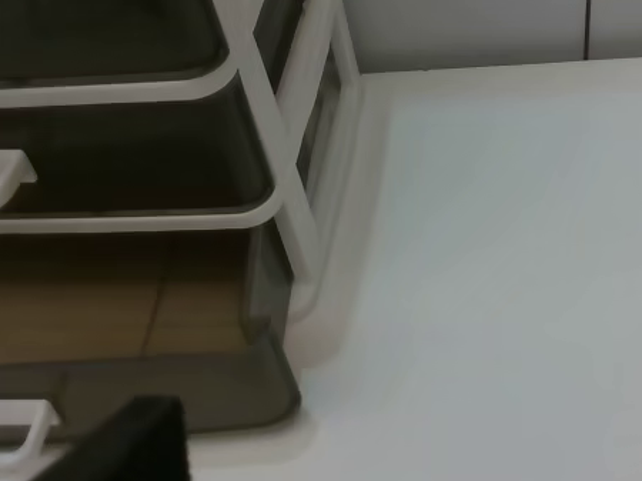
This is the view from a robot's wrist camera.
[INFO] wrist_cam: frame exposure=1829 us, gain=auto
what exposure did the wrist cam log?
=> The logged exposure was 1829 us.
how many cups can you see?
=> There are zero cups in view.
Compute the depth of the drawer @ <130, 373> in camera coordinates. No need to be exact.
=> ~43 cm.
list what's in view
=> A dark tiered tray unit with a pale frame, a white flat surface, a light grey backdrop and a blurry black shape at the bottom edge.
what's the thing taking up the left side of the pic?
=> It looks like a stacked tray organizer with dark tiers and a pale frame.
